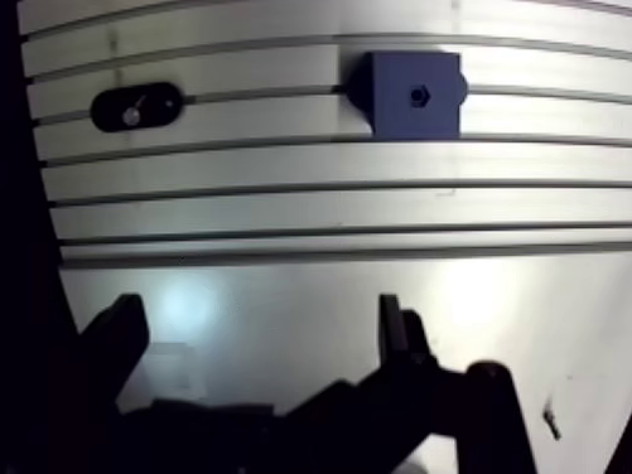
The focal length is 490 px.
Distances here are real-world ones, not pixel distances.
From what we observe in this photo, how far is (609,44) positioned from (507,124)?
0.15 metres

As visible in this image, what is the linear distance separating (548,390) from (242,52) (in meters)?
0.57

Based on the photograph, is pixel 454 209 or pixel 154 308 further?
pixel 154 308

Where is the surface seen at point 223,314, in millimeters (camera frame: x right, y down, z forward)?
(-107, 89, 551)

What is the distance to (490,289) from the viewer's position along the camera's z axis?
1.721ft

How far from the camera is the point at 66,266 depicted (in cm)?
53.9

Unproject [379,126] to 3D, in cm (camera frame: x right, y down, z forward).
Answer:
(5.3, -9.3, 39.9)

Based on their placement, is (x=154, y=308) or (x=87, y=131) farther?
(x=154, y=308)

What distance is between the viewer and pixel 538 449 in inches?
24.75

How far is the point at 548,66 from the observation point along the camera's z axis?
431 millimetres

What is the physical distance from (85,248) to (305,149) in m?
0.29

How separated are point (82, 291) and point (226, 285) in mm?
189

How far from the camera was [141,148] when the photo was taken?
49.3 cm

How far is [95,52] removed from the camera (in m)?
0.45

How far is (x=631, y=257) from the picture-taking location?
498mm

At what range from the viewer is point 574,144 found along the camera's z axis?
0.46 metres

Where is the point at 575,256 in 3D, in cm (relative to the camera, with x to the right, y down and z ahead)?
(30.0, 2.1, 50.2)

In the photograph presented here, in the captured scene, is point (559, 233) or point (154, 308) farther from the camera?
point (154, 308)

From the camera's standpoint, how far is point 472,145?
1.546 ft

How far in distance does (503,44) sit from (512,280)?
26.2 cm

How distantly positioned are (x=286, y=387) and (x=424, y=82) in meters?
0.40
